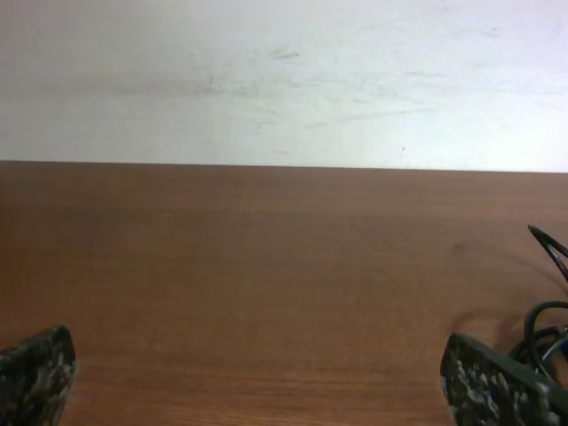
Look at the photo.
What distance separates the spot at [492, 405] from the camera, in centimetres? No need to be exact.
8 centimetres

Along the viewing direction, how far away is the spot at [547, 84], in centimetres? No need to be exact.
55 centimetres

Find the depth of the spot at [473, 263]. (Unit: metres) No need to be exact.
0.41 metres

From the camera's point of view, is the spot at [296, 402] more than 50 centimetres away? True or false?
false

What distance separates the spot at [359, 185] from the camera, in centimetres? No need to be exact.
57 centimetres

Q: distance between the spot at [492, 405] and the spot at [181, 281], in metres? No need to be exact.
0.34 metres

